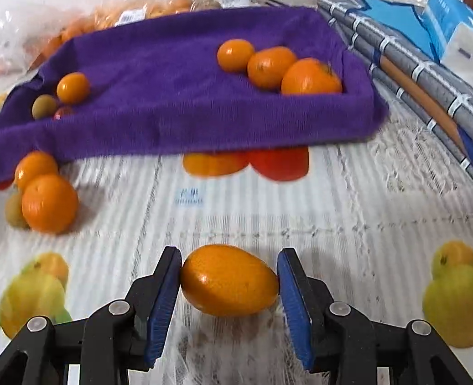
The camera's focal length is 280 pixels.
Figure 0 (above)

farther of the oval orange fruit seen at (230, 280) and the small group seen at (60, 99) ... The small group.
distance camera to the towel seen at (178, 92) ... 228 millimeters.
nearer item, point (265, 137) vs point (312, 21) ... Point (265, 137).
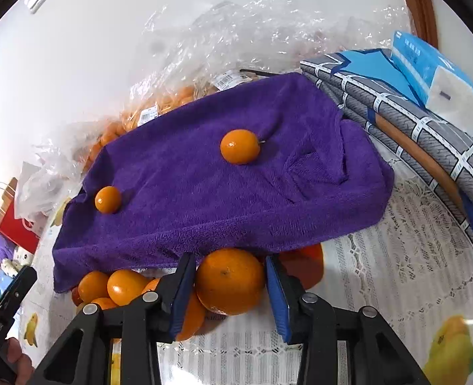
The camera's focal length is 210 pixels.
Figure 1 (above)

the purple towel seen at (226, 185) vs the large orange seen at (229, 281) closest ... The large orange.
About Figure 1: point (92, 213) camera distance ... 231 millimeters.
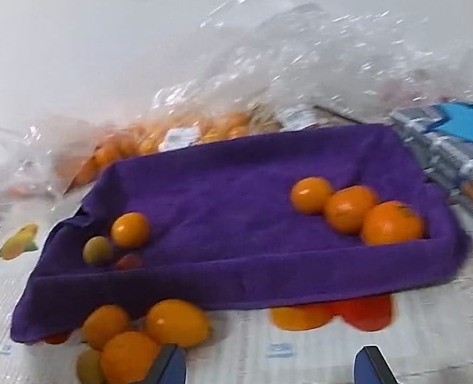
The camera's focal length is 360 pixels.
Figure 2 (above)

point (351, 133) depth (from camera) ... 362 millimeters.
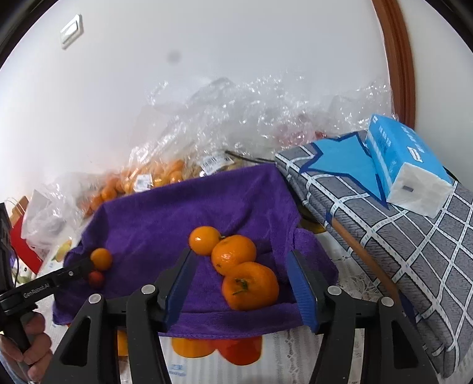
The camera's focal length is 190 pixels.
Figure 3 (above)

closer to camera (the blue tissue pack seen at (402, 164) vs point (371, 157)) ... The blue tissue pack seen at (402, 164).
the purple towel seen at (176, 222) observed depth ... 258 millimeters.
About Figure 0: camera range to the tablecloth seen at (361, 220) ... 146 millimeters.
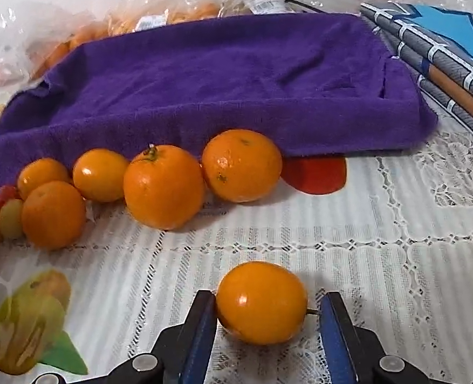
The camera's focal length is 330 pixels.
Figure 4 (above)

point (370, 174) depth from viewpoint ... 179 millimeters.
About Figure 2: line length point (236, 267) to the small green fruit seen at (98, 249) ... 148 millimeters.
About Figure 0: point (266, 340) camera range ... 112 millimeters.
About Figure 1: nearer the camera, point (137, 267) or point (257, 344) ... Point (257, 344).
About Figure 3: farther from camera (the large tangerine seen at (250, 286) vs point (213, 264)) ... Point (213, 264).
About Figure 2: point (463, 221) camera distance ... 256 millimeters.
